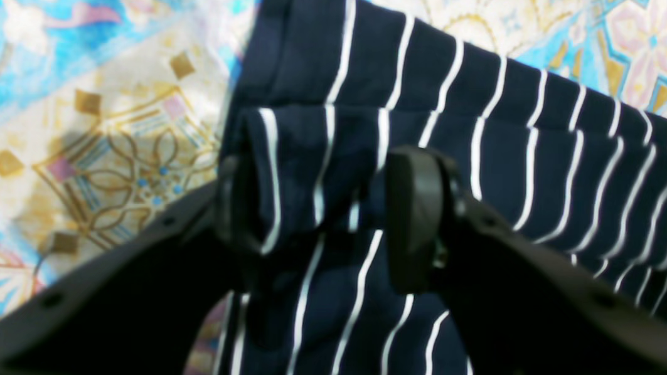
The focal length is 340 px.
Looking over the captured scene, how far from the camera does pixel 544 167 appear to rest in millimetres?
158

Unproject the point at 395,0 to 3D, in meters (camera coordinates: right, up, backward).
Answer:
(0.027, 0.080, -0.146)

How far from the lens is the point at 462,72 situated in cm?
13.9

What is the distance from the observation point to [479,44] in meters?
0.159

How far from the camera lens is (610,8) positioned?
0.181 meters

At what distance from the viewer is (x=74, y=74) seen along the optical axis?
0.394 ft

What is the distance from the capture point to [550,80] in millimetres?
157

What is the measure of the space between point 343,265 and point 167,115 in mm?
90

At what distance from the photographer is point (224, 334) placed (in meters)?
0.132

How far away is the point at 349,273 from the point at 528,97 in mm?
111

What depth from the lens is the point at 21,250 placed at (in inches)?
4.91

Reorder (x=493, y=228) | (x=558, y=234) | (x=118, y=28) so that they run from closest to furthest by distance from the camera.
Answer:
1. (x=493, y=228)
2. (x=118, y=28)
3. (x=558, y=234)

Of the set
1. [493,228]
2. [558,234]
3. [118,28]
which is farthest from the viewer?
[558,234]

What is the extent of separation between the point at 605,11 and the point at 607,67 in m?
0.029

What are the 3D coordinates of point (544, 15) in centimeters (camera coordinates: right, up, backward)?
(10.6, 8.7, -16.9)

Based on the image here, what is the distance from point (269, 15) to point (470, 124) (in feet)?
0.304

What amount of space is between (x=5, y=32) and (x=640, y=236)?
0.982ft

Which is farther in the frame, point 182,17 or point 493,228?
point 182,17

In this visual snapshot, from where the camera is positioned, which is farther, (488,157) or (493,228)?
(488,157)

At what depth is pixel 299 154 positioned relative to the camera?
0.116m

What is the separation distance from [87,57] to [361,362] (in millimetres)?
162

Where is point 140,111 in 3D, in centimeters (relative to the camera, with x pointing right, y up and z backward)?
(-7.2, 2.8, -12.8)

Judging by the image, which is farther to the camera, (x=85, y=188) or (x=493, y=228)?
(x=85, y=188)
